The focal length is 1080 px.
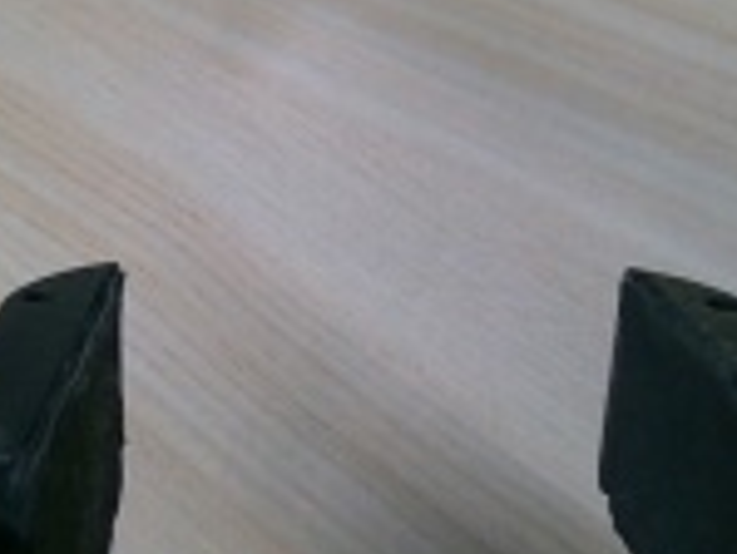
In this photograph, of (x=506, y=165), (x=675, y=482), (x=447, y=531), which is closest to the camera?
(x=675, y=482)

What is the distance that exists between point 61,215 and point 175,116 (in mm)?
24

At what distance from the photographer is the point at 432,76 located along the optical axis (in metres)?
0.163

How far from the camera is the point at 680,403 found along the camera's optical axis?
89 mm

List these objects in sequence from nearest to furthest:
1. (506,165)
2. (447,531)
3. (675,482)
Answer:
(675,482) < (447,531) < (506,165)

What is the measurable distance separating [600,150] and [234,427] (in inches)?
2.49

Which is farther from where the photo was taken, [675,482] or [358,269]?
[358,269]

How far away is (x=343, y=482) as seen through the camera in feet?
0.453

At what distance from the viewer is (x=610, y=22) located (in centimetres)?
16.2

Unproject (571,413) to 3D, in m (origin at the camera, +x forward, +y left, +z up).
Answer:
(0.138, -0.025, -0.017)

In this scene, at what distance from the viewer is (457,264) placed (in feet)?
0.488

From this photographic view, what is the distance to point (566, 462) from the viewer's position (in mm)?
135

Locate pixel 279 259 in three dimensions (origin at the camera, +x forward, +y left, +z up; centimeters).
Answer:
(15.3, 1.3, 0.2)

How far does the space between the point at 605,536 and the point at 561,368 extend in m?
0.022

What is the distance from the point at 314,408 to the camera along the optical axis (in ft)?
0.469

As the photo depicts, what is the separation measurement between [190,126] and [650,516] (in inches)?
3.87

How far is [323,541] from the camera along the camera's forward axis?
135mm

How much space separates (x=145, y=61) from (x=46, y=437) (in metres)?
0.112

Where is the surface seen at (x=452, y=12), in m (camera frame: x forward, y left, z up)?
(0.167, -0.013, 0.041)

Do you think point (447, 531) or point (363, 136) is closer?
point (447, 531)

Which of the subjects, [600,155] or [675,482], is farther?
[600,155]

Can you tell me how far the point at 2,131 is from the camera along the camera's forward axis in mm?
171
